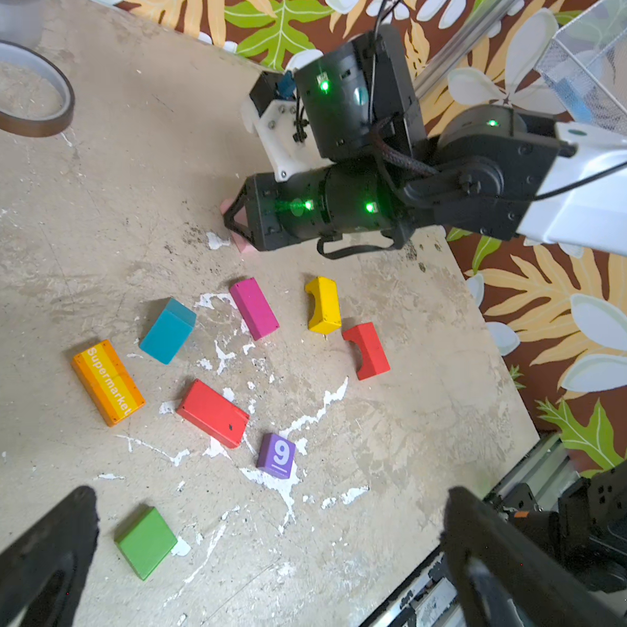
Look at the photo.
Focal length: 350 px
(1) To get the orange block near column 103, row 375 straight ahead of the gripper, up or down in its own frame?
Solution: down
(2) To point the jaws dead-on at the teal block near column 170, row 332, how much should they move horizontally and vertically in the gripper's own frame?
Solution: left 84 mm and down 66 mm
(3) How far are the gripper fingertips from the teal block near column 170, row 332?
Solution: 232 mm
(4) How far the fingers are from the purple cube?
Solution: 243 mm
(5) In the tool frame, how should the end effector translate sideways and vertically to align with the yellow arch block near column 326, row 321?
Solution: right 69 mm and down 105 mm
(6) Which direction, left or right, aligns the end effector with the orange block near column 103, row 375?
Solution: left
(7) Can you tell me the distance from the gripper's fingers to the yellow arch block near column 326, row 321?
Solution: 320 mm
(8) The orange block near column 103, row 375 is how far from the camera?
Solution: 269 mm
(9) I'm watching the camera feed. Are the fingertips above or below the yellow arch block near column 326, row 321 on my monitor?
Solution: below
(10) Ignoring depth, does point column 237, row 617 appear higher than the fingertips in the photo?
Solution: no
